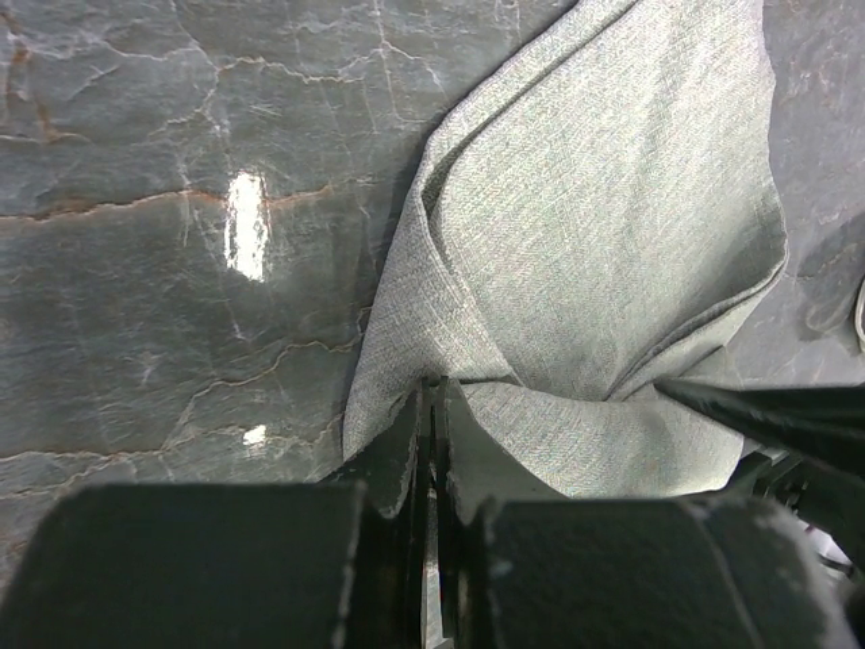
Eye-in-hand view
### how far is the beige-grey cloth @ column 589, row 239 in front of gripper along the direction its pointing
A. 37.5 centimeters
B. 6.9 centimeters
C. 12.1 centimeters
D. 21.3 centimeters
B

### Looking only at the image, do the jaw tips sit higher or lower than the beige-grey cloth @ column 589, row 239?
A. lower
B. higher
A

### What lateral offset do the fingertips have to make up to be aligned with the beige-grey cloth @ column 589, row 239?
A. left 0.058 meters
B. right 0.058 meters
B

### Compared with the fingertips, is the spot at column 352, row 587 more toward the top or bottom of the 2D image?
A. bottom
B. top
A

